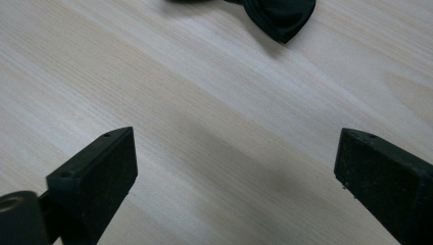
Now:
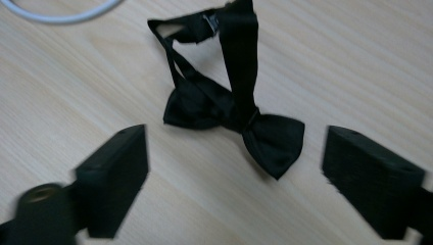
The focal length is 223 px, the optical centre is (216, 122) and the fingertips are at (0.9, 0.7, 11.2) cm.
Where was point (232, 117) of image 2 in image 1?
out of view
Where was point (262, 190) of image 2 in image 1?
[269, 64]
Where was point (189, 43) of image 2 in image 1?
out of view
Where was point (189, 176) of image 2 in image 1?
[185, 56]
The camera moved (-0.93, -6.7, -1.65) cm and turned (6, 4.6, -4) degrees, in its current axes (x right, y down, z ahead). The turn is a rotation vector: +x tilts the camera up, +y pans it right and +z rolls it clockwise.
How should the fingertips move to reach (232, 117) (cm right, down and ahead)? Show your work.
In image 1: out of view, so can't triangulate
Estimated depth ≈ 16.1 cm
Right of the camera = (x - centre x) · depth / focal length = (232 - 216) · 16.1 / 223 = 1.2 cm
Down from the camera = (y - centre y) · depth / focal length = (117 - 122) · 16.1 / 223 = -0.4 cm
From the fingertips = (right, down, depth) - fingertips = (1.2, -0.4, 16.1) - (0.9, 0.7, 11.2) = (0.3, -1.1, 4.9) cm
Would the fingertips close on that exact spot? no
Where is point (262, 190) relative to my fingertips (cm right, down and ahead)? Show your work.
In image 1: (269, 64)
Lens distortion: small
Corrected for the turn = (269, 64) rotated by (-6, -4.6, 4) degrees = (252, 92)
Parallax in y = 92 - 190 = -98 px
Pixels from centre = 92 - 122 = -30 px
Depth = (focal length · move down - pixels from centre · move ahead) / parallax = (223 · (-6.7) - (-30) · (-1.65)) / (-98) = (-1494.1 - 49.5) / (-98) = -1543.6 / (-98) = 15.8 cm
Right of the camera = (x - centre x) · depth / focal length = (262 - 216) · 15.8 / 223 = 3.3 cm
Down from the camera = (y - centre y) · depth / focal length = (190 - 122) · 15.8 / 223 = 4.8 cm
From the fingertips = (right, down, depth) - fingertips = (3.3, 4.8, 15.8) - (0.9, 0.7, 11.2) = (2.4, 4.1, 4.6) cm
Would the fingertips close on that exact spot? no
